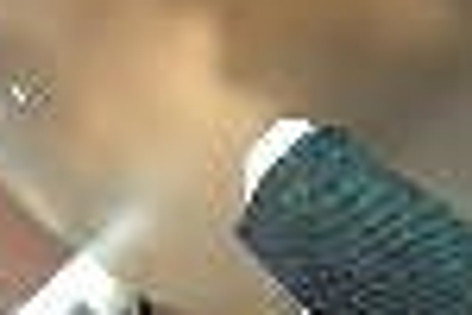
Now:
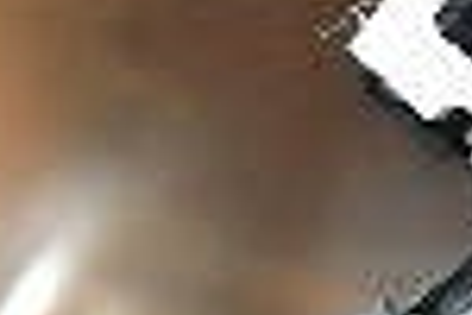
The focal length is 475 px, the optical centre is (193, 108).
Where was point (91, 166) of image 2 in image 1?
out of view
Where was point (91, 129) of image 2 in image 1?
out of view
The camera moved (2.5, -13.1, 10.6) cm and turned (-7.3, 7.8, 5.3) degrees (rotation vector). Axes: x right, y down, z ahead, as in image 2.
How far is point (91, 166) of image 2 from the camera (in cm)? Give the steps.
In image 1: out of view, so can't triangulate
Estimated depth ≈ 13.4 cm
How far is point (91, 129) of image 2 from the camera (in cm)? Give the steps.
In image 1: out of view, so can't triangulate
Estimated depth ≈ 12.2 cm
